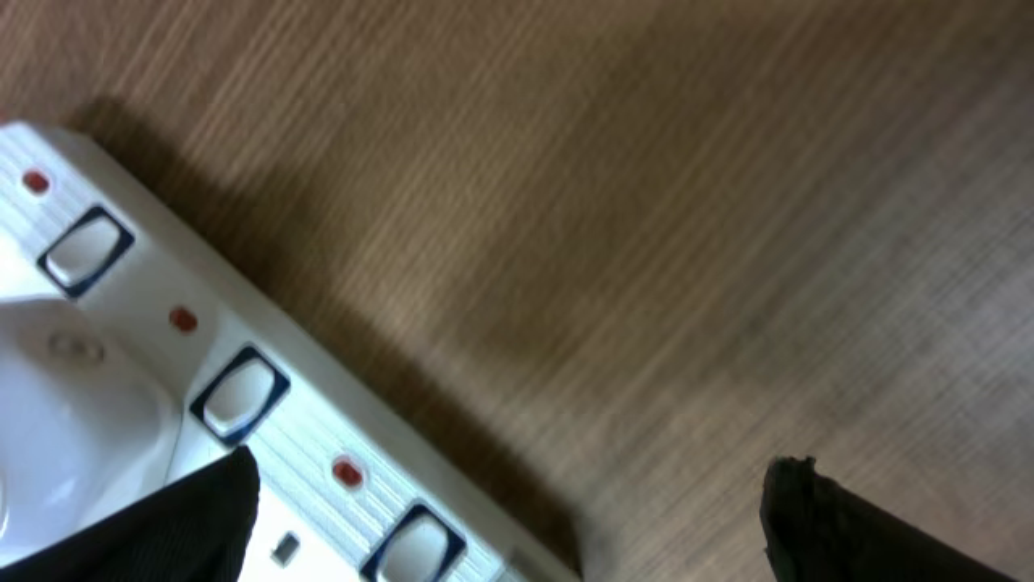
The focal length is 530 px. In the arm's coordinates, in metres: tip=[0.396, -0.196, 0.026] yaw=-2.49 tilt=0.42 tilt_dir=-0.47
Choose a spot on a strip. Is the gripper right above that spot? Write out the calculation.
Strip: at (307, 429)
Where the gripper would land: (538, 424)
Gap right in the picture ≈ -0.049 m
Gap up in the picture ≈ 0.001 m
Picture right, in the arm's axes = (cos(yaw), sin(yaw)) = (cos(-2.49), sin(-2.49)) = (-0.795, -0.606)
Picture up, in the arm's axes = (-sin(yaw), cos(yaw)) = (0.606, -0.795)
Move = gap right * picture right + gap up * picture up = -0.049 * (-0.795, -0.606) + 0.001 * (0.606, -0.795) = (0.040, 0.029) m
Goal = tip + move = (0.396, -0.196) + (0.040, 0.029) = (0.436, -0.167) m
Length of the move = sqrt(0.040^2 + 0.029^2) = 0.049 m
Lined up (within 0.02 m)? 0.049 >= 0.02, so no
